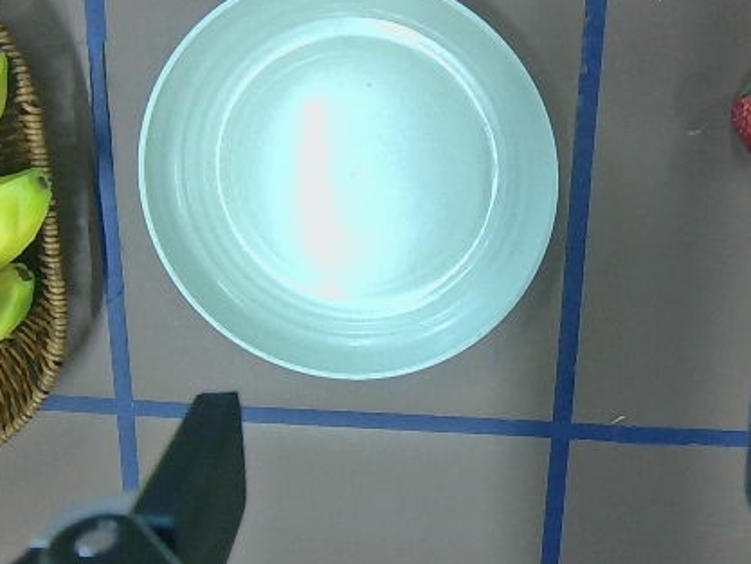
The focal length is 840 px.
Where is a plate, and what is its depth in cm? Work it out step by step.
Location: (350, 172)
Edges: (139, 172), (557, 172)
Size in pixels = 557 - 139 = 418 px
Physical size ≈ 19.6 cm
Depth = focal length · physical size / size in pixels = 840 · 19.6 / 418 = 39.4 cm
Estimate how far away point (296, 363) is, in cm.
41.8
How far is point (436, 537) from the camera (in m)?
0.475
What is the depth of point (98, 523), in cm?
10.1
